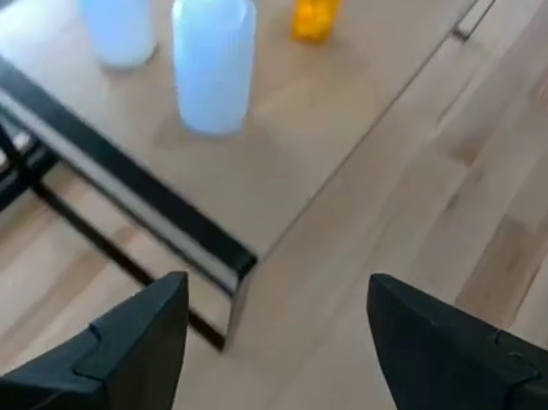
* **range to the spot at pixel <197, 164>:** 202 millimeters
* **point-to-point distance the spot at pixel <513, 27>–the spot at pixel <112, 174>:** 497 millimeters
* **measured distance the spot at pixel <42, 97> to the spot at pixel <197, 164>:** 70 millimeters
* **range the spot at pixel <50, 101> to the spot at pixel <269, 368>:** 238 millimeters
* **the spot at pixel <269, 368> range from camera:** 322 millimeters
